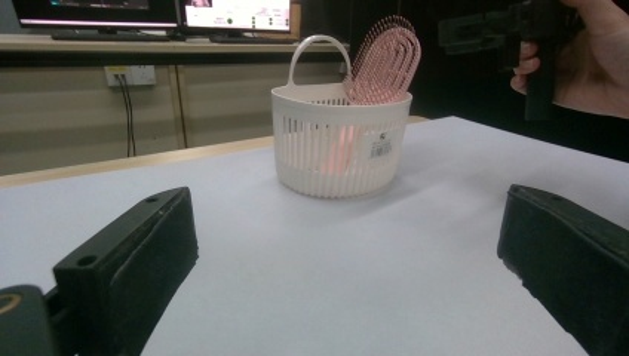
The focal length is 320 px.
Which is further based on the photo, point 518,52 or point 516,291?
point 518,52

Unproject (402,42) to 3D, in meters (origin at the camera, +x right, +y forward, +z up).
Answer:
(0.102, 0.376, 0.159)

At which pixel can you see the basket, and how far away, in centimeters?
[337, 149], 31.1 centimeters

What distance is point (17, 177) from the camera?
0.395m

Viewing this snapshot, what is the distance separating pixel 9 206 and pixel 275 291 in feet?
0.895

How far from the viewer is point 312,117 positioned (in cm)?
29.9

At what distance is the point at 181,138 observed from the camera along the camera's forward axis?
4.847 ft

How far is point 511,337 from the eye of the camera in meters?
0.195

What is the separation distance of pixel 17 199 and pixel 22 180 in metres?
0.110

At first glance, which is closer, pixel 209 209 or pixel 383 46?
pixel 209 209

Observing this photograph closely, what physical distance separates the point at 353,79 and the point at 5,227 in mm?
366

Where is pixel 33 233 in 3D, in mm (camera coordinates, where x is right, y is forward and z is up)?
(-233, 264, -46)

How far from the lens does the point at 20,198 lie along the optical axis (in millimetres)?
312

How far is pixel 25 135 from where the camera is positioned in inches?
45.02

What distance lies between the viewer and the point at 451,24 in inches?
12.06

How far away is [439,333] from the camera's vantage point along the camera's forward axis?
0.196 m

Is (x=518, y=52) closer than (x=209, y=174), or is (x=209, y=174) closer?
(x=518, y=52)

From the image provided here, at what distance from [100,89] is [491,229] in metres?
1.392
